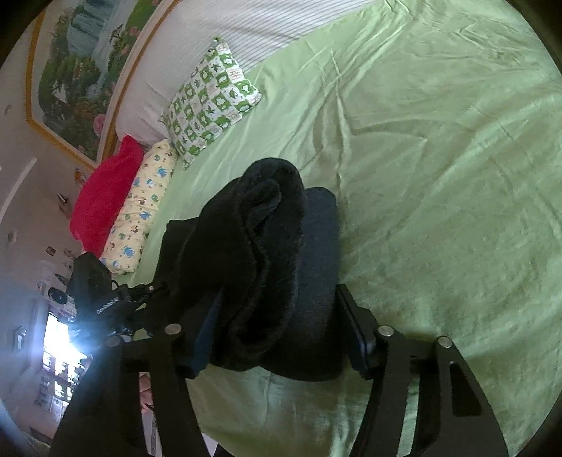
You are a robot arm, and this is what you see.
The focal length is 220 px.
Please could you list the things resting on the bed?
There is a crumpled black cloth item, a red cushion, a cream patterned cushion, and a green and white patterned cushion.
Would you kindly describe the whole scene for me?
This is a wide, curved view of a bedroom, looking across a bed with a pale green cover. A crumpled piece of black fabric lies on the bed in front of the gripper's dark fingers, and colourful cushions rest at the far end. A picture with greenery hangs on the wall beyond.
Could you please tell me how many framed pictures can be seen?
There is one framed picture in view.
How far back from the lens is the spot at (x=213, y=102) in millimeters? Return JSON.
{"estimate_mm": 439}
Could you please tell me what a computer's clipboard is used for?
It temporarily holds copied or cut content so that it can be pasted elsewhere.
